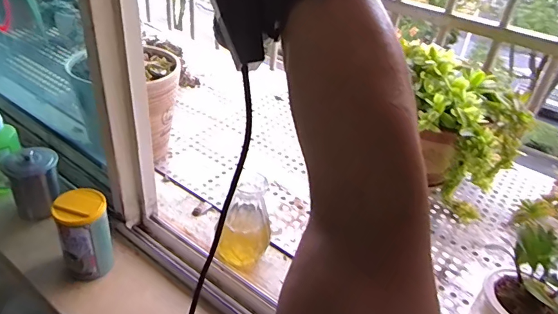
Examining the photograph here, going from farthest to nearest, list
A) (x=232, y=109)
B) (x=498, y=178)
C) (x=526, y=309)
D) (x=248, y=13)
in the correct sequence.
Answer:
(x=232, y=109) > (x=498, y=178) > (x=526, y=309) > (x=248, y=13)

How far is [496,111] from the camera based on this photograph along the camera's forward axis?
0.85 meters

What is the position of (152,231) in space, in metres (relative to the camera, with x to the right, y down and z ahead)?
(-0.206, 0.122, 0.697)

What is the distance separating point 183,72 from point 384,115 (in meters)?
1.12

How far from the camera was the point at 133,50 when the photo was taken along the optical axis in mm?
546

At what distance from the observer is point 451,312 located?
0.68 m

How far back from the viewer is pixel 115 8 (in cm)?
50.7

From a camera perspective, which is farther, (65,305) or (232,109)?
(232,109)

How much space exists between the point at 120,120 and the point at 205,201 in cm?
29.5

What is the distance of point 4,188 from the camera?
0.71 m

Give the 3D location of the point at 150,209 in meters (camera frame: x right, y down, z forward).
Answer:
(-0.217, 0.088, 0.718)

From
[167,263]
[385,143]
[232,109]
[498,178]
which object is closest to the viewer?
[385,143]

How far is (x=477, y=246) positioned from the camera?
82.6 centimetres

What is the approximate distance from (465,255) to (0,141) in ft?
2.71

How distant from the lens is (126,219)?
0.68 meters

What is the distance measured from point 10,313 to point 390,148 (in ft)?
6.16

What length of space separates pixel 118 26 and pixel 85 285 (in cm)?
35.5

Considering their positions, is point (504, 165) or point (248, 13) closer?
point (248, 13)

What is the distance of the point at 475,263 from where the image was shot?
2.575ft

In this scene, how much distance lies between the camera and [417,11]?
1032mm

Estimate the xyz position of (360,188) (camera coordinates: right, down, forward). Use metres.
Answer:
(0.042, 0.016, 0.227)

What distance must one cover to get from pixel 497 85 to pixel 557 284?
1.443 ft

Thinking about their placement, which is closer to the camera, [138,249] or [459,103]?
[138,249]
